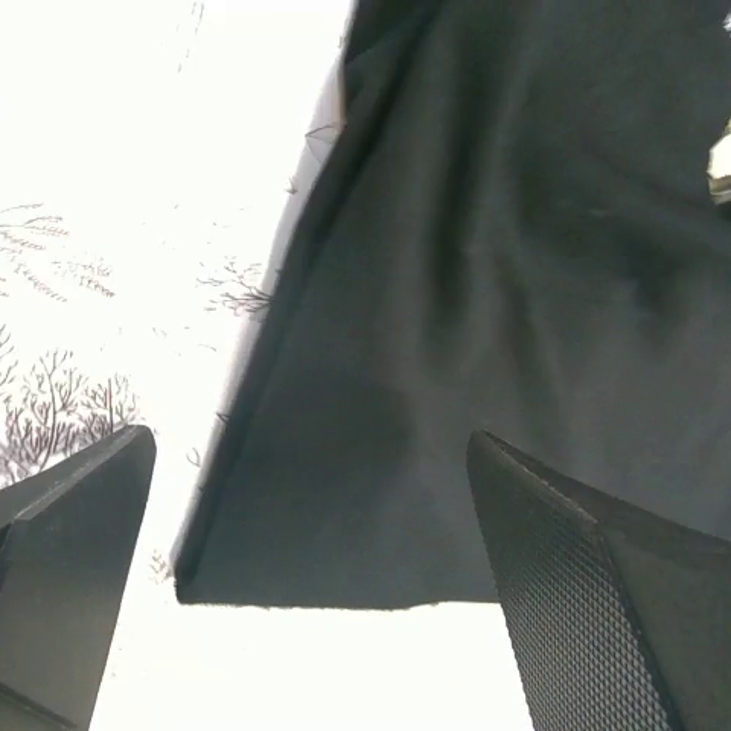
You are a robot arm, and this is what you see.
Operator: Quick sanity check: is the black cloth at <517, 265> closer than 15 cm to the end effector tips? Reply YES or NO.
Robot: YES
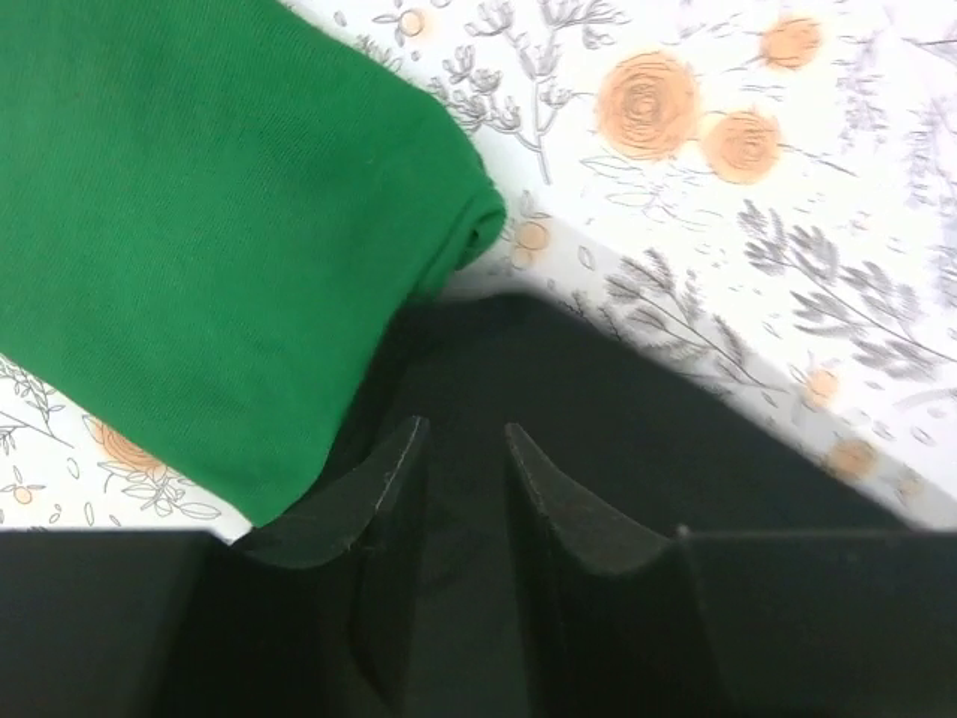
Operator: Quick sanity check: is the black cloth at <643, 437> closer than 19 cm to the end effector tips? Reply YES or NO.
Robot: YES
